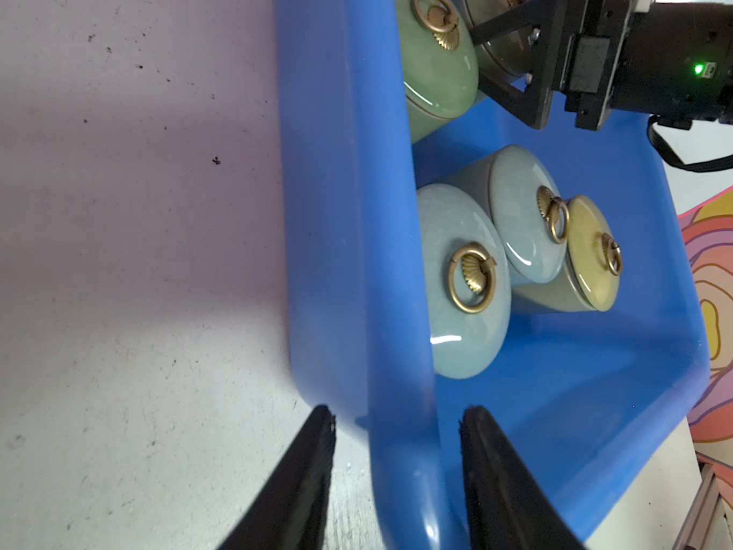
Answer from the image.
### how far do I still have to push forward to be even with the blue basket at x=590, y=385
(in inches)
3.6

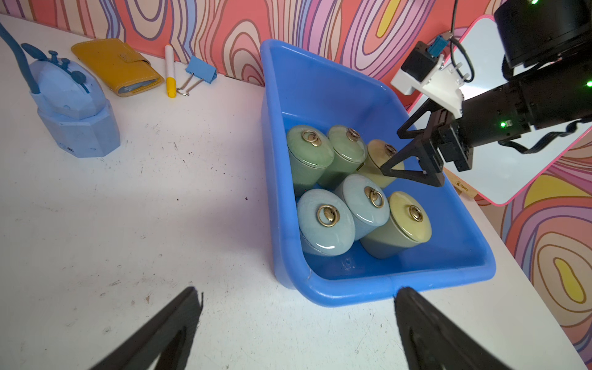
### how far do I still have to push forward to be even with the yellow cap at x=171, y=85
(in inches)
13.1

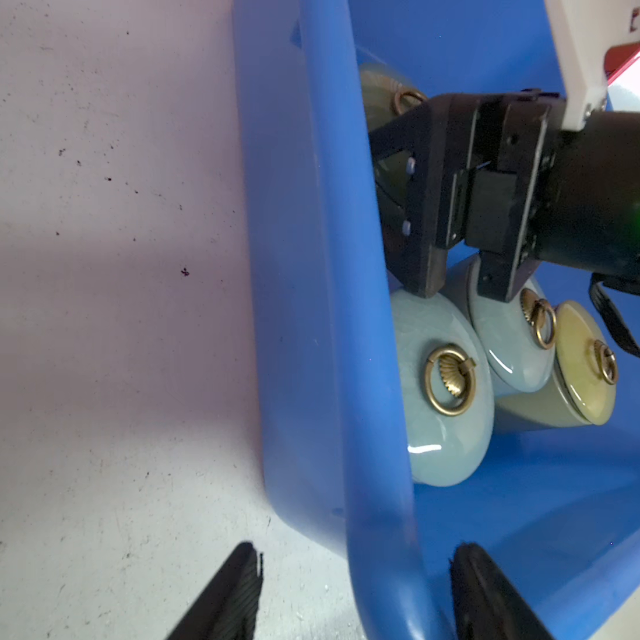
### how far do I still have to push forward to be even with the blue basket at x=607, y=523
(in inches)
2.7

